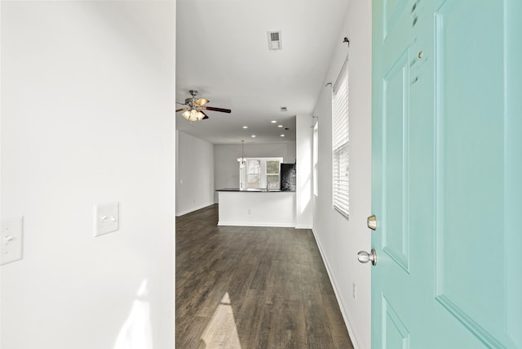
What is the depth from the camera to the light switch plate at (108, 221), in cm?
105.8
